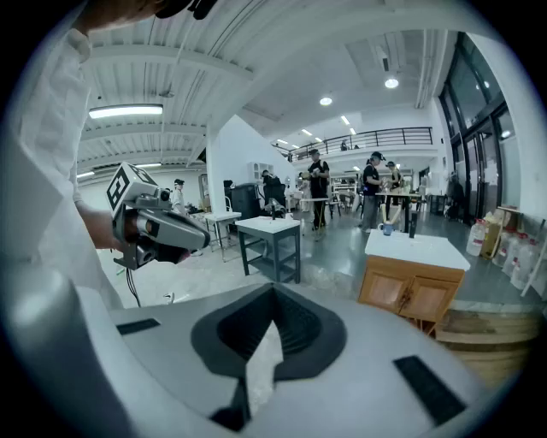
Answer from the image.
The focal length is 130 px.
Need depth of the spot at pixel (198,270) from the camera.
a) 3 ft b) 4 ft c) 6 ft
c)
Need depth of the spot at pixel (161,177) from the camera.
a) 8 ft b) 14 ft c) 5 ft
b)
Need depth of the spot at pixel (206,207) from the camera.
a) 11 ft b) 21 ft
a)
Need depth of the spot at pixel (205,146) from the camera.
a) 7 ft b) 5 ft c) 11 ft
c)
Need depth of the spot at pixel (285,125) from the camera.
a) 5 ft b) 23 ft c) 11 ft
b)
